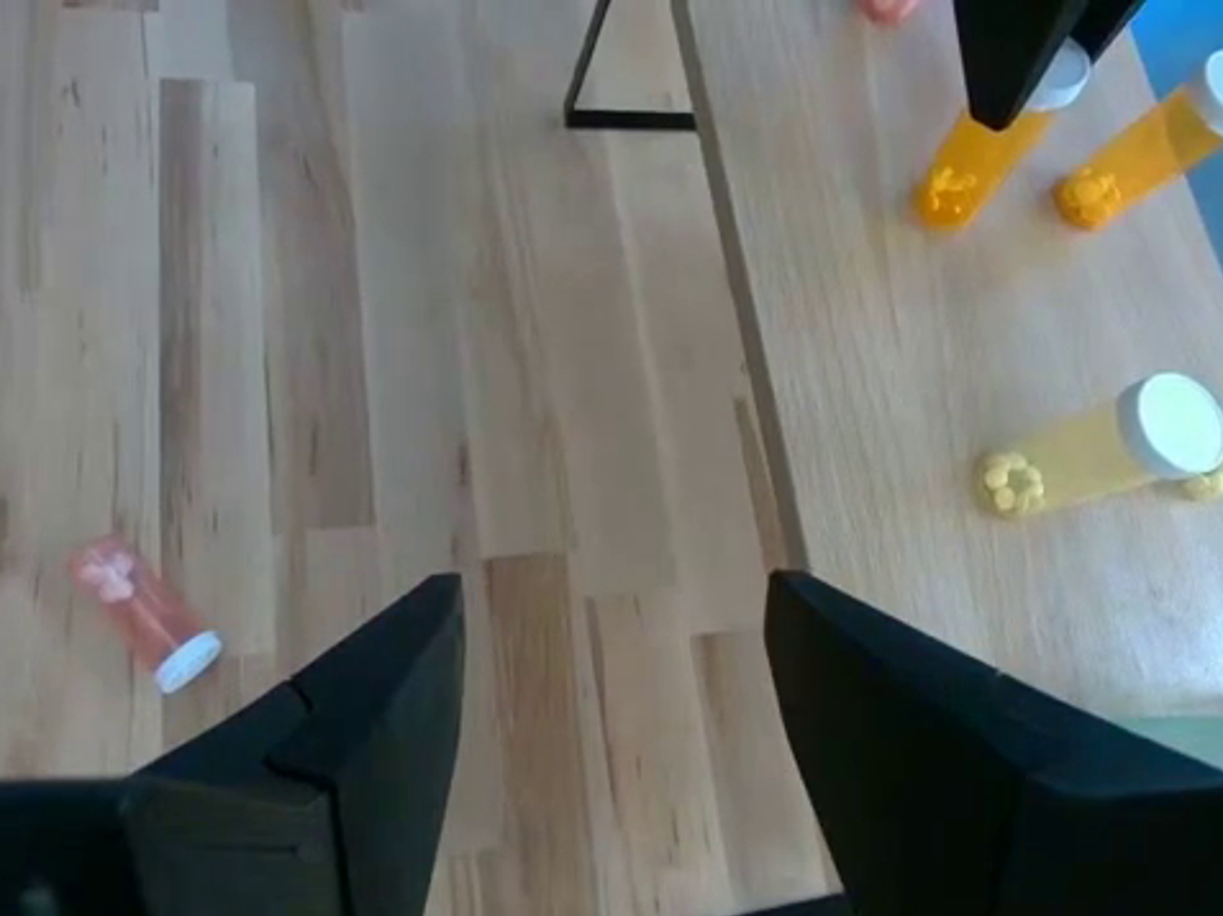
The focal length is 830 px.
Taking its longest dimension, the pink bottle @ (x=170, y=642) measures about 6.9 cm.
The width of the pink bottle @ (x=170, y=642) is 2.3 cm.
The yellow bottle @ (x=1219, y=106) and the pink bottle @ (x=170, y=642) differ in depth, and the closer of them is the yellow bottle.
